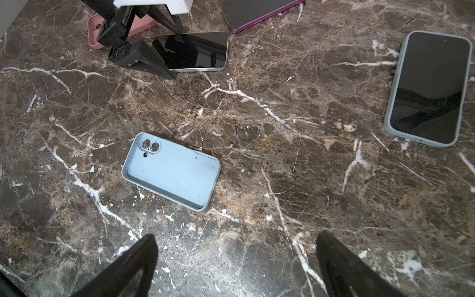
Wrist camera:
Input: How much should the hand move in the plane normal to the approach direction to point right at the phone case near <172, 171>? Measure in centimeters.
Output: It's 9.8 centimeters left and 5.7 centimeters down in the gripper's frame.
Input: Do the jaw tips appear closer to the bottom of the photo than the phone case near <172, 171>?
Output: Yes.
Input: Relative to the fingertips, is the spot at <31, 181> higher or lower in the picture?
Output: The spot at <31, 181> is higher in the picture.
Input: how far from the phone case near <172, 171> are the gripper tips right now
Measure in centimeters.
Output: My estimate: 18.9 centimeters.
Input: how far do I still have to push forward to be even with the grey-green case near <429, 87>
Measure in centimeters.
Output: Around 16.3 centimeters forward.
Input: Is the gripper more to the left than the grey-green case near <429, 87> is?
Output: yes
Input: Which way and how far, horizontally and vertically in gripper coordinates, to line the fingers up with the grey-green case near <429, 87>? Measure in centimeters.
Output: Move 25.5 centimeters right and 5.6 centimeters up.
